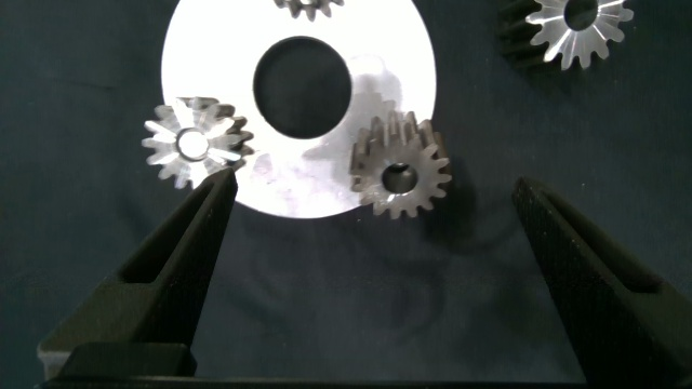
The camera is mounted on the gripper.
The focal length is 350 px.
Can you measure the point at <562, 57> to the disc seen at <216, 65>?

around 16.4 centimeters

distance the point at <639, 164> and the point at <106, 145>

around 30.8 centimeters

